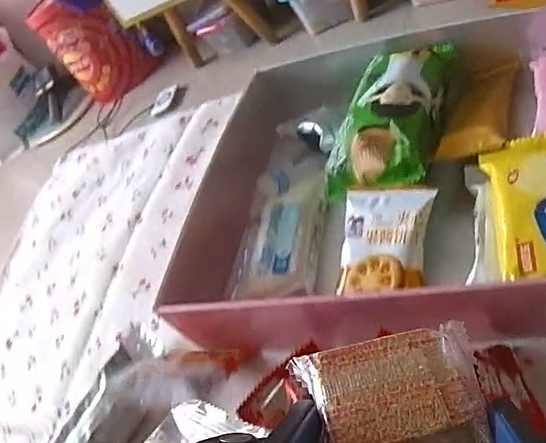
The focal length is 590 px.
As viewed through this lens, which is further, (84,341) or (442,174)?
(84,341)

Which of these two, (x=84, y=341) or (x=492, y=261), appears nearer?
(x=492, y=261)

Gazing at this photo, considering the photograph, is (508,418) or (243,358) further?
(243,358)

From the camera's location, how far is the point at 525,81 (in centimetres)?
32.5

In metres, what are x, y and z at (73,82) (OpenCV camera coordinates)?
(-0.627, -0.427, 1.720)

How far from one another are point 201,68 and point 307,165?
3.666ft

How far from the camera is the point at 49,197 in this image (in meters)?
0.58

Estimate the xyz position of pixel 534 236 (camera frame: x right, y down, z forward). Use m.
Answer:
(0.108, 0.005, 0.228)

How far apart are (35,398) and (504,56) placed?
1.307 ft

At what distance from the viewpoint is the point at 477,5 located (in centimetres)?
101.8

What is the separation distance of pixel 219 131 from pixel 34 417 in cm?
26.4

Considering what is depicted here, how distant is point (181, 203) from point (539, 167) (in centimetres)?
27.1

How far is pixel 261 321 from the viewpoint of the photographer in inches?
10.96

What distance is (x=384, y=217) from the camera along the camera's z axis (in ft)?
0.93

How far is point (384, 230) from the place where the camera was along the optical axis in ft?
0.92

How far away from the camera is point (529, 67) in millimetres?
334

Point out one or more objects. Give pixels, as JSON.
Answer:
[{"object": "clear-wrapped wafer biscuit block", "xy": [397, 405]}, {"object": "pink box", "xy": [428, 314]}]

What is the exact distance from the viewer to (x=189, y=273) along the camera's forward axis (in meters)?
0.33
